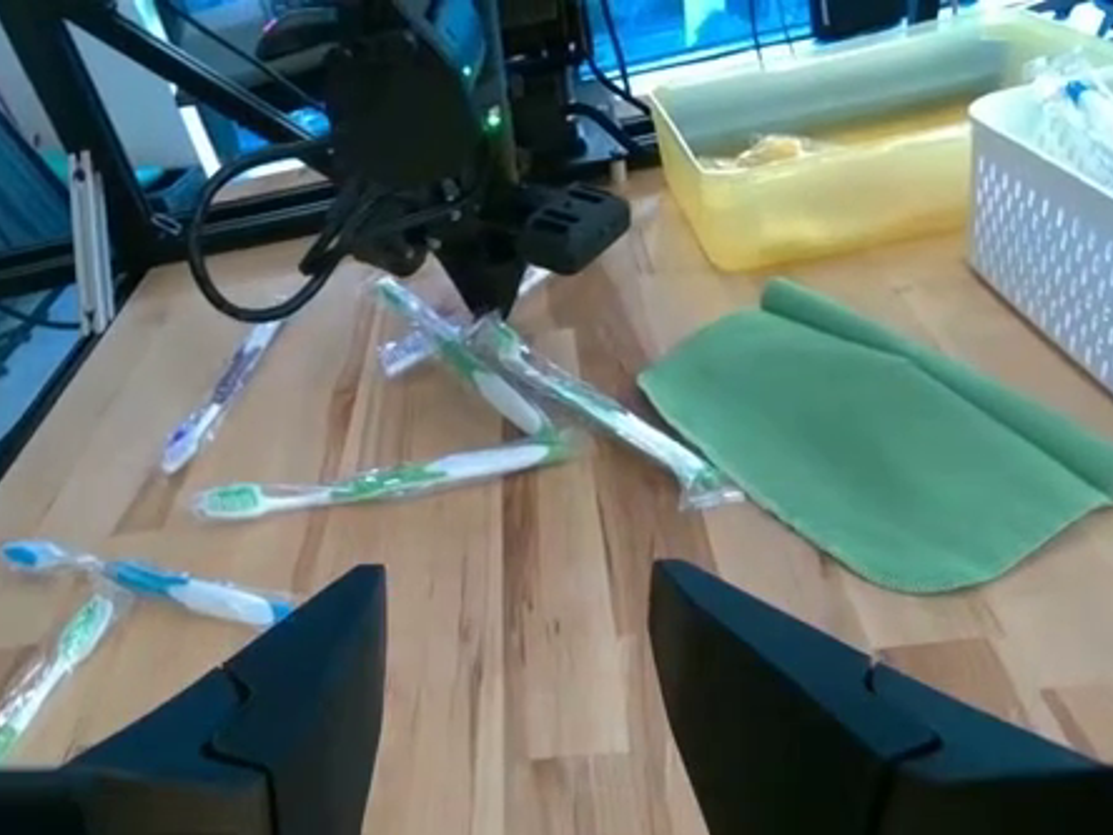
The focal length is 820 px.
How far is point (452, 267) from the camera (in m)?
0.47
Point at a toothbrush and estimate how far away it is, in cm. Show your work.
Pixel: (246, 500)
Opposite edges: (195, 510), (571, 451)
Size in pixels = √((571 − 195)² + (510 − 451)²) = 381 px
Actual size ≈ 19.8 cm
Depth = focal length × actual size / size in pixels = 820 × 19.8 / 381 = 42.6 cm
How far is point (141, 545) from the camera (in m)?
0.41
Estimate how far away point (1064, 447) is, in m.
0.32
